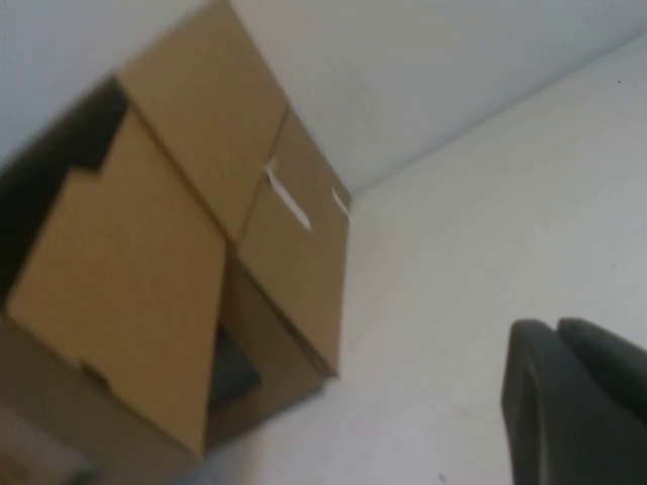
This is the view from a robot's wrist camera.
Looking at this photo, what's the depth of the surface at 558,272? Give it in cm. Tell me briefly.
Relative to the camera, the surface at 558,272 sits at a depth of 34.5 centimetres.
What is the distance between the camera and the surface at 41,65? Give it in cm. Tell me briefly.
The surface at 41,65 is at a depth of 55.4 centimetres.
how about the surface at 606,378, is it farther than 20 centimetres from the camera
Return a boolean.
false
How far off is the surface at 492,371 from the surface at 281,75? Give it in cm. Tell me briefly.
The distance separating the surface at 281,75 and the surface at 492,371 is roughly 34.7 centimetres.
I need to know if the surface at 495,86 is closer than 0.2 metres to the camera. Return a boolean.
false
